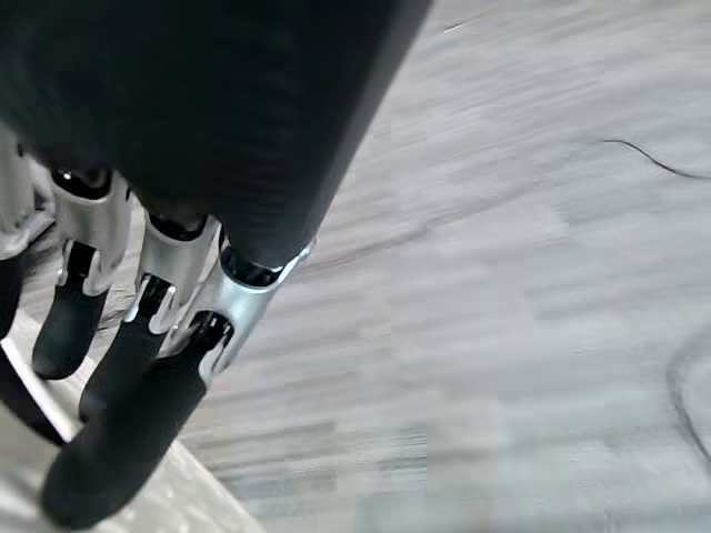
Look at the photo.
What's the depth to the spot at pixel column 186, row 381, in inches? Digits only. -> 3.1
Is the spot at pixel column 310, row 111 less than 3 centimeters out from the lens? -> No.
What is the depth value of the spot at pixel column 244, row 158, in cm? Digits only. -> 5.2
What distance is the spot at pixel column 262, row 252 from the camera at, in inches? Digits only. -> 2.8
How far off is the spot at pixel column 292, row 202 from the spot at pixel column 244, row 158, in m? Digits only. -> 0.012
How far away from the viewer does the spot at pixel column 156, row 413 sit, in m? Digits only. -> 0.074
